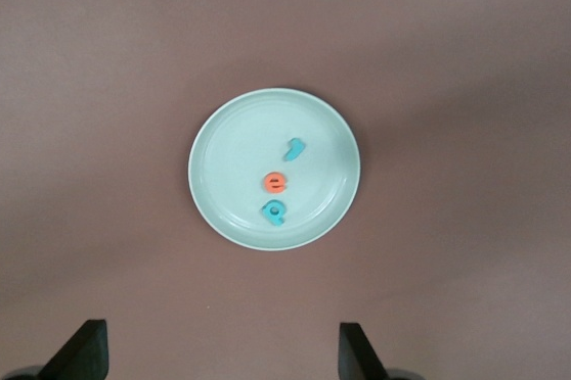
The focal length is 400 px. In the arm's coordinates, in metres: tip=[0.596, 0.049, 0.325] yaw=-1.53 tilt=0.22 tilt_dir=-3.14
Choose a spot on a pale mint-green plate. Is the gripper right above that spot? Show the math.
Pale mint-green plate: pixel (240, 145)
Going straight down, the gripper lands at: (242, 149)
Gap right in the image ≈ -0.002 m
Gap up in the image ≈ 0.005 m
Image right, in the arm's axes = (cos(yaw), sin(yaw)) = (cos(-1.53), sin(-1.53)) = (0.041, -0.999)
Image up, in the arm's axes = (-sin(yaw), cos(yaw)) = (0.999, 0.041)
Move = gap right × image right + gap up × image up = -0.002 × (0.041, -0.999) + 0.005 × (0.999, 0.041) = (0.005, 0.002) m
New position = tip + move = (0.596, 0.049) + (0.005, 0.002) = (0.601, 0.051) m
Distance to move = √(0.005² + 0.002²) = 0.005 m
Lined up (within 0.02 m)? 0.005 < 0.02, so yes
